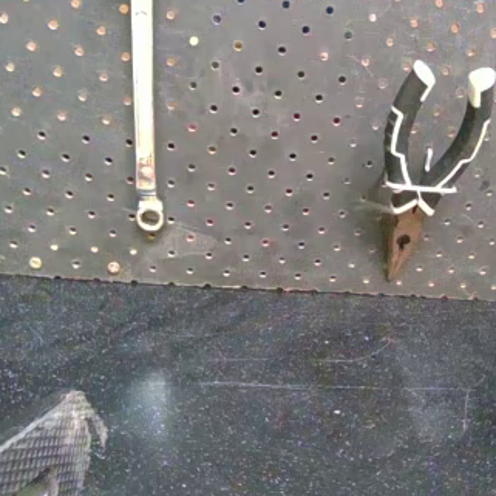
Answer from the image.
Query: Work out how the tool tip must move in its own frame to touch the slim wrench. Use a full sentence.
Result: In gripper coordinates, the offset from the fingertips to the slim wrench is 11 centimetres left, 6 centimetres up and 22 centimetres forward.
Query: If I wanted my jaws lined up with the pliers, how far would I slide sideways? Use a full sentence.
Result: Centering the tool tip on the pliers calls for a sideways translation of 5 centimetres right.
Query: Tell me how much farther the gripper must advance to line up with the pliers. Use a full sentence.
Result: The pliers lie ahead of the gripper tips, along the gripper axis, by 23 centimetres.
